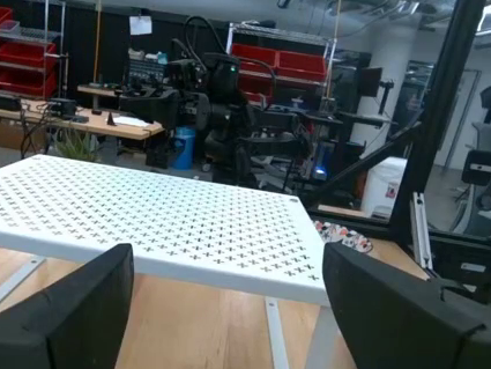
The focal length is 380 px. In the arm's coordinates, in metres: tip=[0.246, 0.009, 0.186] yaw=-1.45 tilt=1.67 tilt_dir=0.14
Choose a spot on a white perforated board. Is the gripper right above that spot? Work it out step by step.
White perforated board: at (60, 207)
Spot straight below the gripper: below the picture
Error right in the picture ≈ -0.113 m
Error up in the picture ≈ 0.185 m
Picture right, in the arm's axes = (cos(yaw), sin(yaw)) = (cos(-1.45), sin(-1.45)) = (0.121, -0.993)
Picture up, in the arm's axes = (-sin(yaw), cos(yaw)) = (0.993, 0.121)
Move = error right × picture right + error up × picture up = -0.113 × (0.121, -0.993) + 0.185 × (0.993, 0.121) = (0.170, 0.135) m
New position = tip + move = (0.246, 0.009) + (0.170, 0.135) = (0.416, 0.144) m
Distance to move = √(0.170² + 0.135²) = 0.217 m
Lined up (within 0.02 m)? 0.217 ≥ 0.02, so no
